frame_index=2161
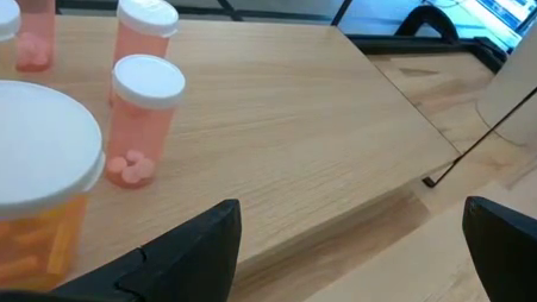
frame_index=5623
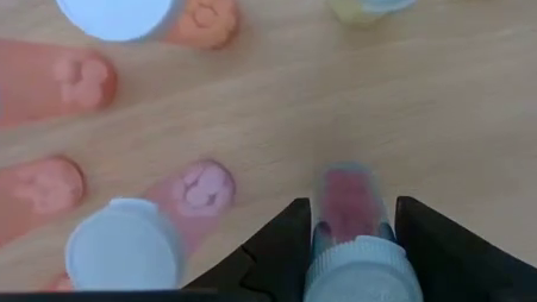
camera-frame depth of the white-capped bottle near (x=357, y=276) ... 0.08m
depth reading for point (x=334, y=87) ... 0.14m
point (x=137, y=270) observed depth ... 0.09m
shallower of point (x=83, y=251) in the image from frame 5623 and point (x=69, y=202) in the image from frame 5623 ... point (x=83, y=251) in the image from frame 5623
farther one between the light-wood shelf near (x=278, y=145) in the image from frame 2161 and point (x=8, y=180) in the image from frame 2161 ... the light-wood shelf near (x=278, y=145) in the image from frame 2161
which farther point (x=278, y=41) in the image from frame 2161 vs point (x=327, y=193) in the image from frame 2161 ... point (x=278, y=41) in the image from frame 2161
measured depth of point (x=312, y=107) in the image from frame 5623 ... 0.14m
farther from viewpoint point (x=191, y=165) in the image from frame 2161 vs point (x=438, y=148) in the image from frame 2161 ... point (x=438, y=148) in the image from frame 2161
